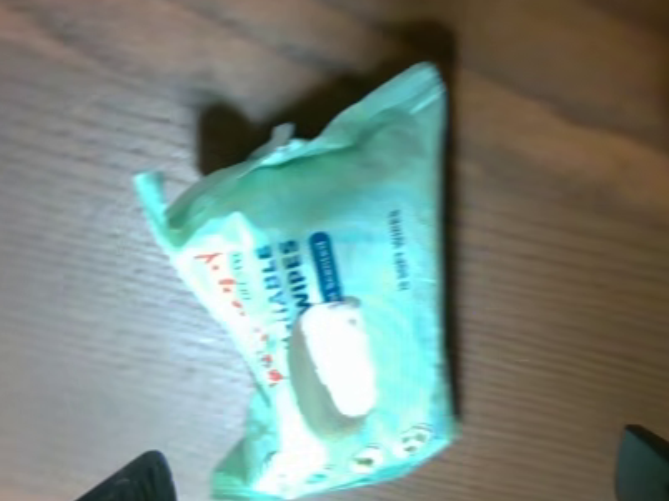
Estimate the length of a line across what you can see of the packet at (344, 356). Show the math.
Actual size ≈ 10.7 cm
Endpoints: (287, 125), (376, 482)
Size in pixels = √((376 − 287)² + (482 − 125)²) = 368 px
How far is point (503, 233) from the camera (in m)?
0.16
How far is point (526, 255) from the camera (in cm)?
16.3
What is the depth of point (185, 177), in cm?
15.1
